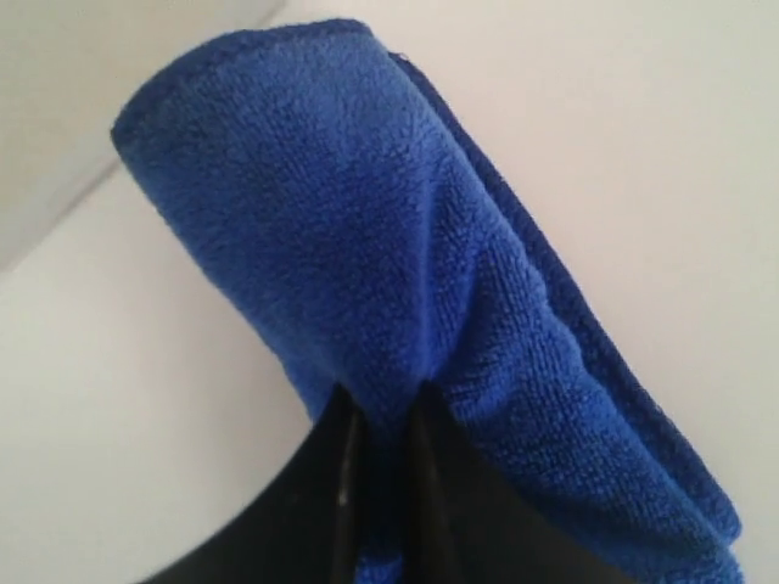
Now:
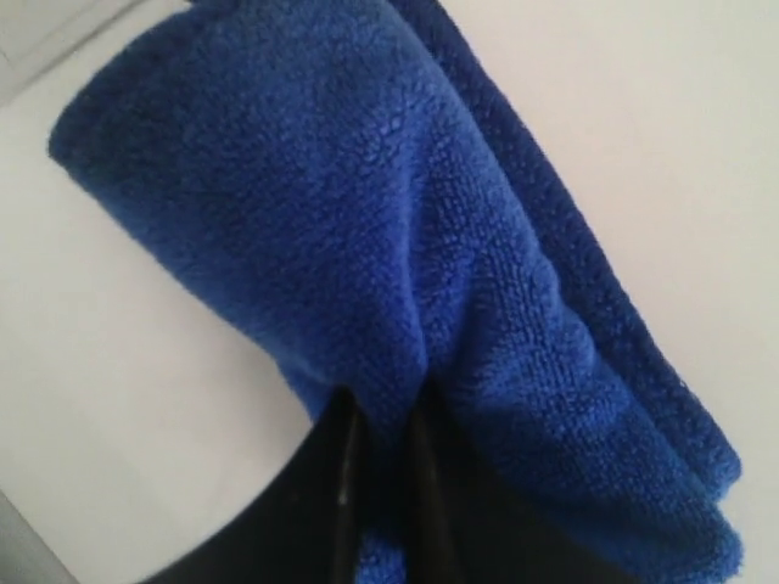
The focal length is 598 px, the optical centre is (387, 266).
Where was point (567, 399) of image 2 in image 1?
moved
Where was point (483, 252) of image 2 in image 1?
moved
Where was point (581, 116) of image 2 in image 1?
hidden
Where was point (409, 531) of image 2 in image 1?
on the gripper
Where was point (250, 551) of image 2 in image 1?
on the gripper
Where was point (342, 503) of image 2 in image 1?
on the gripper
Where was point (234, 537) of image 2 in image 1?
on the gripper
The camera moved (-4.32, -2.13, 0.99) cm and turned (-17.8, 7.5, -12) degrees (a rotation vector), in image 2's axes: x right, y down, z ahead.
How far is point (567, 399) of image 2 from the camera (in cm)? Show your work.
In image 1: it moved, so can't triangulate
Estimated depth ≈ 11.6 cm
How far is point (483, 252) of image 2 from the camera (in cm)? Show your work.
In image 1: it moved, so can't triangulate
Estimated depth ≈ 11.4 cm
